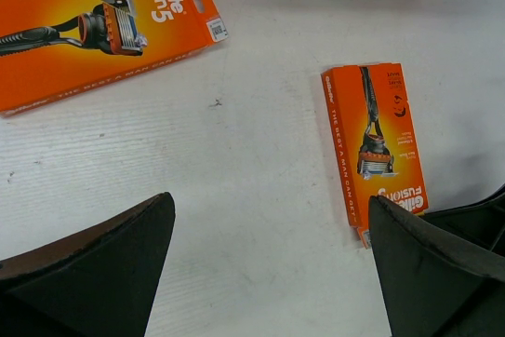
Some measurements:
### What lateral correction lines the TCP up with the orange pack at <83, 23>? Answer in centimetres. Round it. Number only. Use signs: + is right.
-16

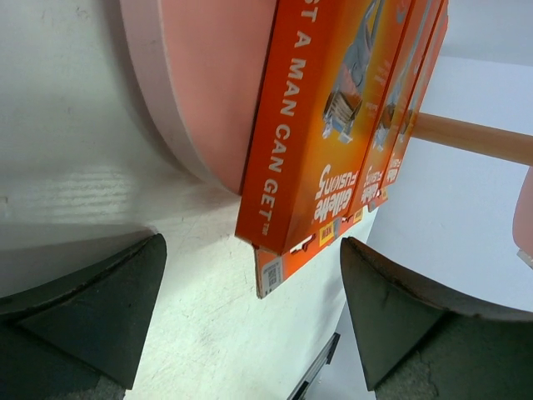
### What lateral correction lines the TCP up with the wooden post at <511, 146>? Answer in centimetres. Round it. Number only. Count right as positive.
+26

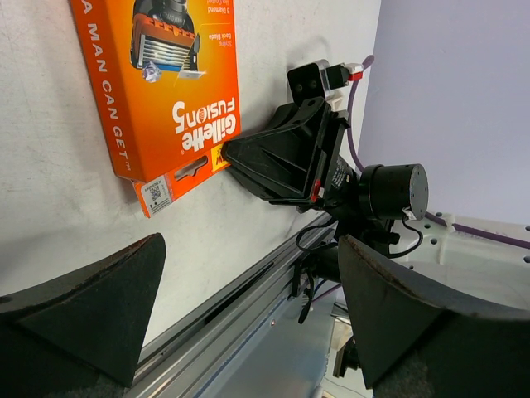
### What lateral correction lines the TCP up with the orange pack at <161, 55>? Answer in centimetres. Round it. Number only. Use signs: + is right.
-5

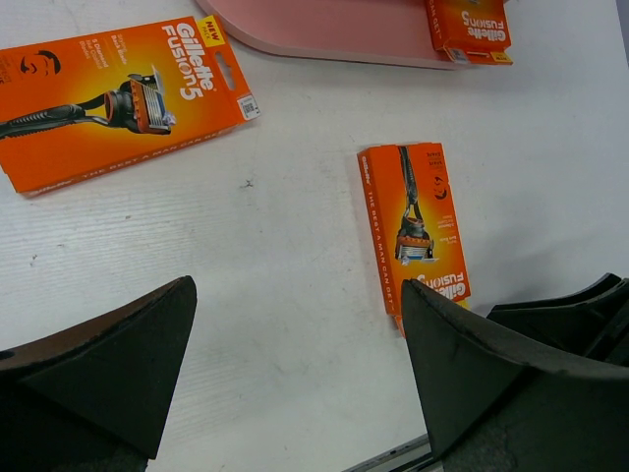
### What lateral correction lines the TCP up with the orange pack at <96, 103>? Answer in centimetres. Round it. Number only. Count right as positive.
-17

